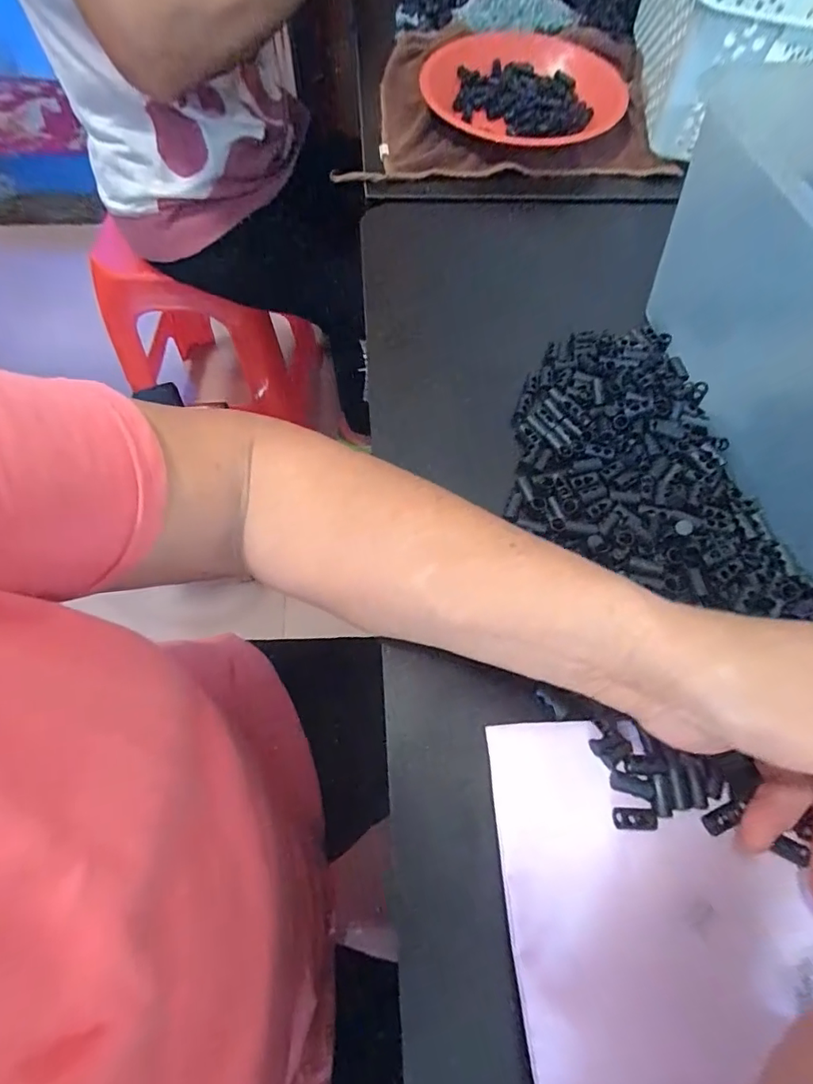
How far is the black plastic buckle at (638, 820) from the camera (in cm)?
24.4
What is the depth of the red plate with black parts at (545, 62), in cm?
51.5
